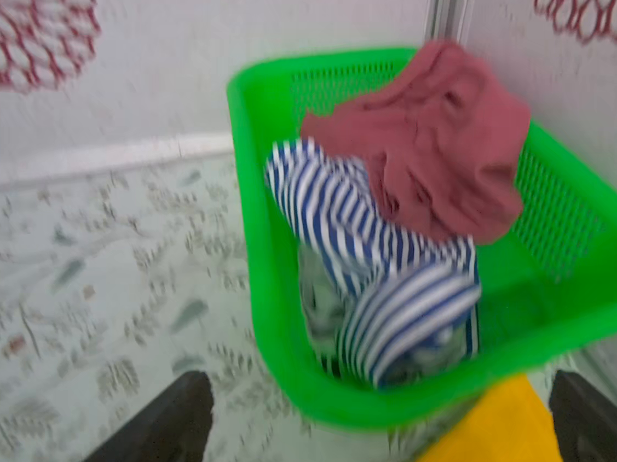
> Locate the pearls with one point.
not in the image
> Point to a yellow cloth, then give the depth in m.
(x=487, y=461), 0.220 m
